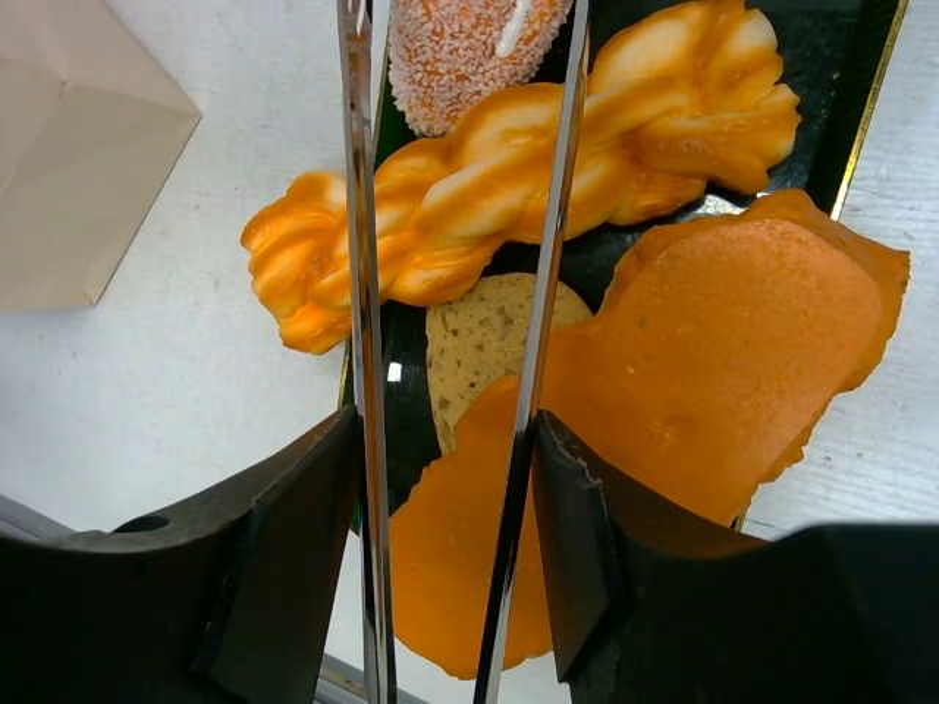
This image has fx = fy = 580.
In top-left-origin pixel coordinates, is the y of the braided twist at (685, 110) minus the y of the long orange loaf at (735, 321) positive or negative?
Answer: negative
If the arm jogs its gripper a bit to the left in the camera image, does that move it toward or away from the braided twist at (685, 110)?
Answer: away from
